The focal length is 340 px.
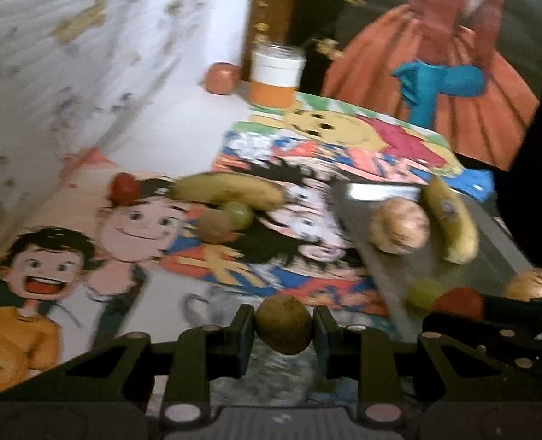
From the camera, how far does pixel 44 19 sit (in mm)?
167

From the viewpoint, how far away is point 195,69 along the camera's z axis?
576mm

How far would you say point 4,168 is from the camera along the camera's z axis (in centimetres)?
18.1

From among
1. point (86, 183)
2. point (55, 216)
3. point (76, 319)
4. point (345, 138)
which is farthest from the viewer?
point (345, 138)

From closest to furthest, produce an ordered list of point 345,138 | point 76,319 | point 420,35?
1. point 76,319
2. point 345,138
3. point 420,35

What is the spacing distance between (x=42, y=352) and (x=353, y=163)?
15.19 inches

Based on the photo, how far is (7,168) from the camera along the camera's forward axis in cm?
18.4

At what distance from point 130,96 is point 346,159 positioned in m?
0.272

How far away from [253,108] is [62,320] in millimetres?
465

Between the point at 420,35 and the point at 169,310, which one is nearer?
the point at 169,310

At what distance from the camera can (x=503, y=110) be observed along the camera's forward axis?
752mm

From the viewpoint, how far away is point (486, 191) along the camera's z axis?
0.409m

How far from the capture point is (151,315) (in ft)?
0.651

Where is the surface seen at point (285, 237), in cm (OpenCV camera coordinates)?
(1.2, 1.5, 29.3)

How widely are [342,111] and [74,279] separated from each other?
1.734 feet

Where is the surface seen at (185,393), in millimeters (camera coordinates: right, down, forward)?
(-19, 38, 67)

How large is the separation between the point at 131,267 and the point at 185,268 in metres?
0.042

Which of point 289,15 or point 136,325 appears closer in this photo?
point 136,325

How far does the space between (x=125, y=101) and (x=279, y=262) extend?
241 mm

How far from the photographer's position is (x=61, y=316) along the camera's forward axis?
0.186 m

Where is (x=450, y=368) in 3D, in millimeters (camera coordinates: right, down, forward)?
(44, 37, 70)

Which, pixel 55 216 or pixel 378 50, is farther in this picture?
pixel 378 50

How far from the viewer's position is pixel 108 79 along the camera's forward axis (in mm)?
295
